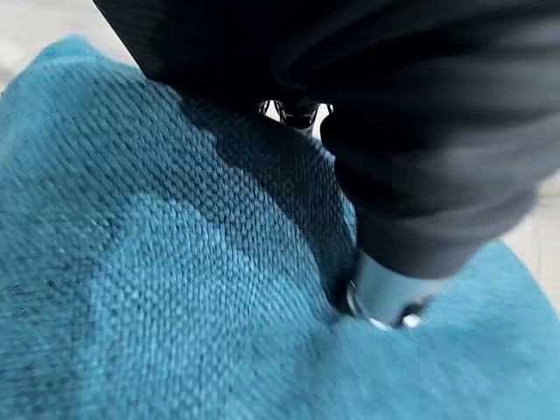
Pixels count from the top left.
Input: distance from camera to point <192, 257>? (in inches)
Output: 2.9 in
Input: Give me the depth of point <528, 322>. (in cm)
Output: 11.0 cm
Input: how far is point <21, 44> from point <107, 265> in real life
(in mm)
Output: 181 mm
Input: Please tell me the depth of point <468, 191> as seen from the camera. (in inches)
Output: 2.1 in
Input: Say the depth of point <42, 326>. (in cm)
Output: 7.4 cm
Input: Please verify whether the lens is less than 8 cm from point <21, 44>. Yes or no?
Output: no
